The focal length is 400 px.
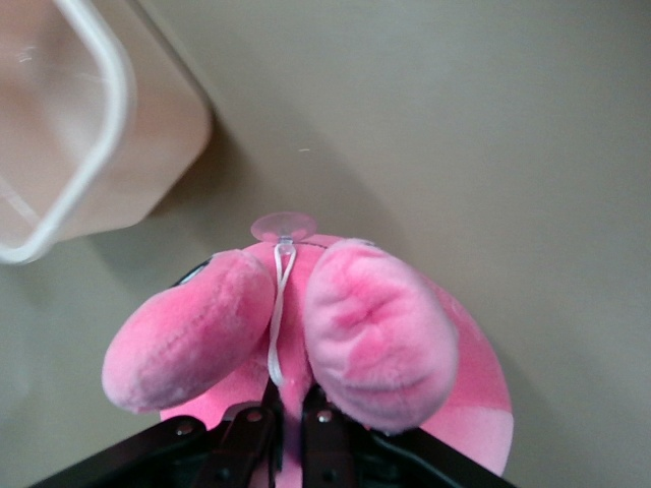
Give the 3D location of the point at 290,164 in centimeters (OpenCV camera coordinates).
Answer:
(-3.8, -8.1, 39.3)

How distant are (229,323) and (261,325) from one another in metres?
0.01

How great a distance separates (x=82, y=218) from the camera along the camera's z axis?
351 mm

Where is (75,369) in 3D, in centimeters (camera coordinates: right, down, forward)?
(-35.9, 17.7, 55.5)

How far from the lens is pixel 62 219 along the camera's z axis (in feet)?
1.07

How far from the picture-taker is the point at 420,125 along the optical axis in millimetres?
344

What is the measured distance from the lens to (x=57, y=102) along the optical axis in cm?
49.5

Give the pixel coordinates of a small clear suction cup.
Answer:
(282,226)

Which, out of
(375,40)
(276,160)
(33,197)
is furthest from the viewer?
(33,197)

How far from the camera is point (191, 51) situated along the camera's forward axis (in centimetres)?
41.7

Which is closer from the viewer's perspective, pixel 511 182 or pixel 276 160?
pixel 511 182

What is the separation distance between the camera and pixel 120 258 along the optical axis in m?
0.49

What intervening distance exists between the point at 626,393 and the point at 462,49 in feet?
1.02

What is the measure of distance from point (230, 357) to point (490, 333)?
0.29m

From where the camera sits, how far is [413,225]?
35.8 cm

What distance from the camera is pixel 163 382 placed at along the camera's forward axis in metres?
0.11

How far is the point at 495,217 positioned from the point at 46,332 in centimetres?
61.8

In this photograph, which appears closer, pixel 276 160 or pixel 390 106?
pixel 390 106
